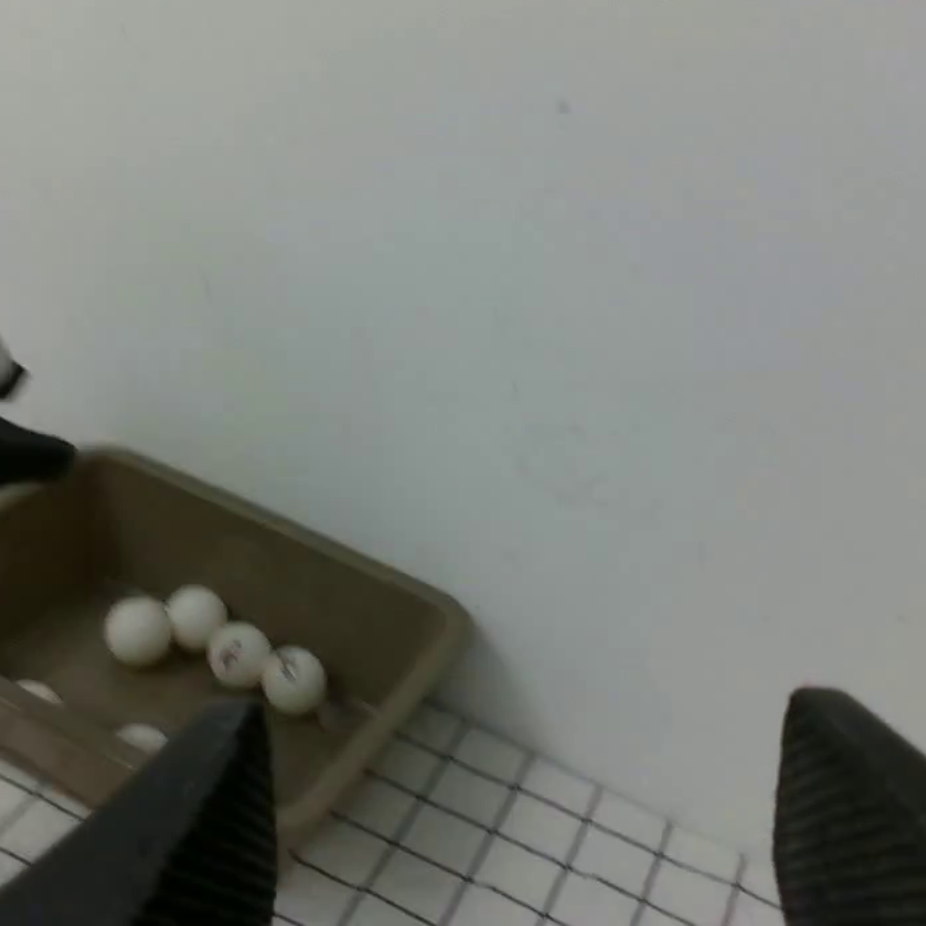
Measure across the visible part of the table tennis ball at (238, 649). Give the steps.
True span ≈ 3.9 cm
Edges: (223, 683), (251, 624)
Span in the image = √((251 − 223)² + (683 − 624)²) = 65 px
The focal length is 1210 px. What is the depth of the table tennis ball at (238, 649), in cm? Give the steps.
Depth = focal length × true span / span in the image = 1210 × 3.9 / 65 = 72.6 cm
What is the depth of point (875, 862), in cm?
9.4
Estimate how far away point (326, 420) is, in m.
0.703
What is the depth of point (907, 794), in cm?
9.6
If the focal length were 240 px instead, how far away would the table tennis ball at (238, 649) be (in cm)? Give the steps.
Depth = focal length × true span / span in the image = 240 × 3.9 / 65 = 14.4 cm
